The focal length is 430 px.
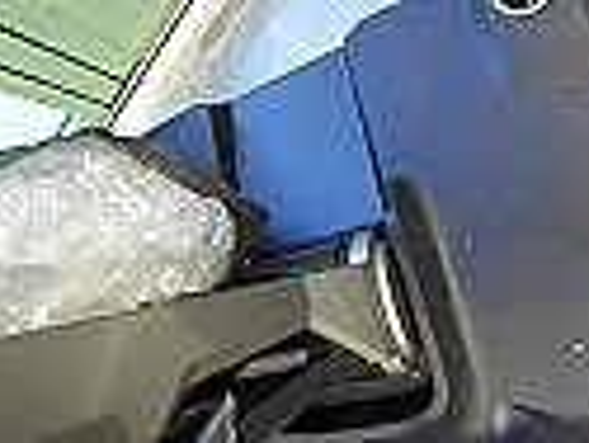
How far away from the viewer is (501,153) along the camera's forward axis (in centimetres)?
37.2

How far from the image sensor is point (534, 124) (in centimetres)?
36.5

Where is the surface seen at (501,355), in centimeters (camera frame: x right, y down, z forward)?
(16.8, 10.9, 34.0)

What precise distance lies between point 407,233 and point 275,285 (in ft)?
0.570

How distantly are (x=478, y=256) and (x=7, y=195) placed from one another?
338mm

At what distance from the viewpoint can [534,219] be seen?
0.352 m

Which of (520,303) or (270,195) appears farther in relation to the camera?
(270,195)

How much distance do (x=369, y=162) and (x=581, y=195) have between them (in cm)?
19.3

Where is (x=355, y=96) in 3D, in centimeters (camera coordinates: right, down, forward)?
(6.8, -13.9, 47.2)

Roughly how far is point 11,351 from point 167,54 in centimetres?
85.8

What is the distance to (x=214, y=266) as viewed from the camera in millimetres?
300

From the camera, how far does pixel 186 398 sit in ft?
0.693

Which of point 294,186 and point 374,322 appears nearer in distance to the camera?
point 374,322

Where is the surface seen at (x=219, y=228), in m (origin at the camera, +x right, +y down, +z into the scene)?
(-0.054, 0.005, 0.306)

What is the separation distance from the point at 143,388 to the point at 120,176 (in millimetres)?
137

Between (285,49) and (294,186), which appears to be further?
(285,49)

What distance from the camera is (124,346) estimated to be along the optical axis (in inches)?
6.63

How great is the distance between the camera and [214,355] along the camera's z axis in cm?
20.1

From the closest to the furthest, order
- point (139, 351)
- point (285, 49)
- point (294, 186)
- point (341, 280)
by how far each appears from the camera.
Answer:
point (139, 351), point (341, 280), point (294, 186), point (285, 49)

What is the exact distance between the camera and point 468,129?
38.8 cm

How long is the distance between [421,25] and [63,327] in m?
0.415

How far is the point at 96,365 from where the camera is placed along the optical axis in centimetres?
16.0

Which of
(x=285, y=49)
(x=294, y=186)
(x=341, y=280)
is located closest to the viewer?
(x=341, y=280)
